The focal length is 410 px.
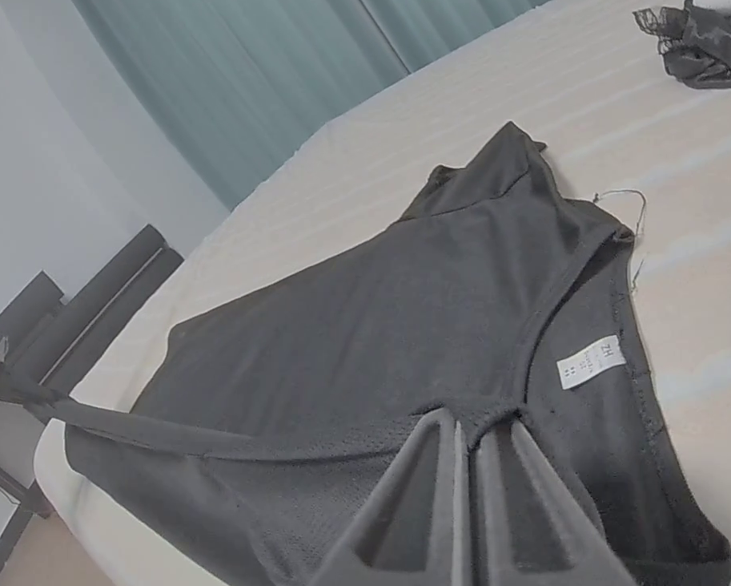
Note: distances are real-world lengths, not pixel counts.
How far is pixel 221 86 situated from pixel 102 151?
84.8cm

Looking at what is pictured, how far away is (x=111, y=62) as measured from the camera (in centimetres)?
220.6

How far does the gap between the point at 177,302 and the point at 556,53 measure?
84.0cm

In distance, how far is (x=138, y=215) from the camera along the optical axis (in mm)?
2420

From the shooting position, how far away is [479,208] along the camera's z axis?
1.067 feet

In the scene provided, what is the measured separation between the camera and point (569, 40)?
1.791 feet

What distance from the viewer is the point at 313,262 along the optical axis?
515 millimetres

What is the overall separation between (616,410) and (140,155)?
9.271 feet

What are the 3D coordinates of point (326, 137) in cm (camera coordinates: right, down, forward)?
(-13.8, -48.7, 128.5)

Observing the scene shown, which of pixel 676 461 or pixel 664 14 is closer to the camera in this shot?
pixel 676 461

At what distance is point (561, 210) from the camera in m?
0.239

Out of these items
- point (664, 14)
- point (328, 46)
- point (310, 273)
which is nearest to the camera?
point (664, 14)

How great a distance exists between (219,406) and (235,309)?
198 mm

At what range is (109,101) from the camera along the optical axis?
7.328 ft

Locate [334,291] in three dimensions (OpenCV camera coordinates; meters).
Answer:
(-0.029, -0.001, 0.396)

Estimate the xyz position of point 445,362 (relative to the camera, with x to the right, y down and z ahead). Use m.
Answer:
(0.044, 0.040, 0.236)

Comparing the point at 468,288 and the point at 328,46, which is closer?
the point at 468,288

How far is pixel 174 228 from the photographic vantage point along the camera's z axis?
255.6cm

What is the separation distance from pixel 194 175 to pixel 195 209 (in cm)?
22.7

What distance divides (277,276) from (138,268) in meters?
2.155

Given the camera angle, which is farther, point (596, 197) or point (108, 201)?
point (108, 201)

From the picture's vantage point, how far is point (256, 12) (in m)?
1.677

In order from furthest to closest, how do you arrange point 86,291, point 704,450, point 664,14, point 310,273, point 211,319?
point 86,291, point 211,319, point 310,273, point 664,14, point 704,450
